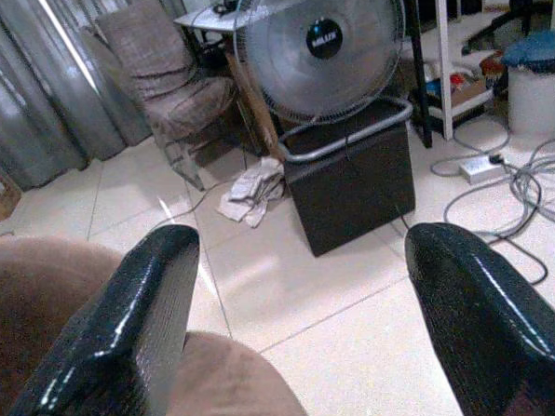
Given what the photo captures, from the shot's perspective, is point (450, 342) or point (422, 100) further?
point (422, 100)

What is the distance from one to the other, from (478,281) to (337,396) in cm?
85.9

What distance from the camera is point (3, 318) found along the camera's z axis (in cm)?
50.7

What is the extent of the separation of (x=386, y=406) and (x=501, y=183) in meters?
0.761

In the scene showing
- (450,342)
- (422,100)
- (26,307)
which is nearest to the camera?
(450,342)

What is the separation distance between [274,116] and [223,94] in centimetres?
49.8

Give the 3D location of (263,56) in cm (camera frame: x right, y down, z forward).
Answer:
(-3.7, -38.4, 95.6)

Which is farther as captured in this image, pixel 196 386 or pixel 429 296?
pixel 196 386

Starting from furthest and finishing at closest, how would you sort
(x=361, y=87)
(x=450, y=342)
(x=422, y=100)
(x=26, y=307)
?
(x=422, y=100) → (x=361, y=87) → (x=26, y=307) → (x=450, y=342)

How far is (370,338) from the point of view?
90.8 cm

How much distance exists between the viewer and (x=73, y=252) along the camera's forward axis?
1.800 ft

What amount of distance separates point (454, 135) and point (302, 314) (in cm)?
91.1

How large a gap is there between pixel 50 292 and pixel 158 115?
121.0 centimetres

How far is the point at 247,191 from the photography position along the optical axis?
144.8 cm

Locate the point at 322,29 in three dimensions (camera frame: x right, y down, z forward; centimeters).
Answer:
(10.9, -43.4, 91.8)

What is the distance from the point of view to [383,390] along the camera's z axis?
31.83 inches

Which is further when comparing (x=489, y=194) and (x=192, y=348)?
(x=489, y=194)

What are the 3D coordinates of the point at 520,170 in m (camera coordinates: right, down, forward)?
(0.744, -0.115, 1.170)

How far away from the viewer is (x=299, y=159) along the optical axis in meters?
1.038

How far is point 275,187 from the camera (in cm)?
146.4

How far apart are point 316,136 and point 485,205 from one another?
534mm

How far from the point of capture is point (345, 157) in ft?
3.327

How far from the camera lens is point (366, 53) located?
38.57 inches
